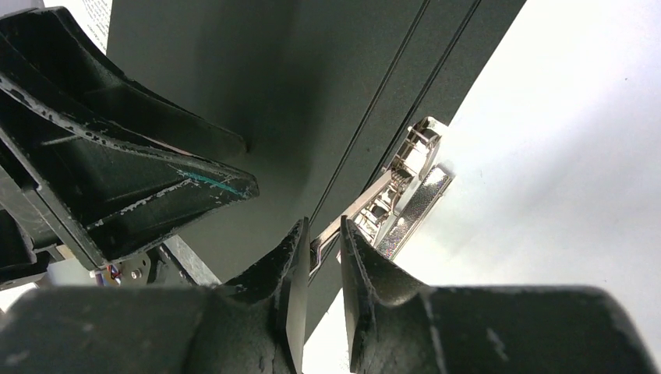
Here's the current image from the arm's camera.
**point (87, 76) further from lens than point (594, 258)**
yes

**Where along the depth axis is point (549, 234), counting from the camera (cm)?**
13.7 cm

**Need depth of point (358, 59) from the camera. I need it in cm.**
16.9 cm

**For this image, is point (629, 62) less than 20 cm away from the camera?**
yes

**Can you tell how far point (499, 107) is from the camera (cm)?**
13.8 cm

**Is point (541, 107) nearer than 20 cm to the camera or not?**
yes

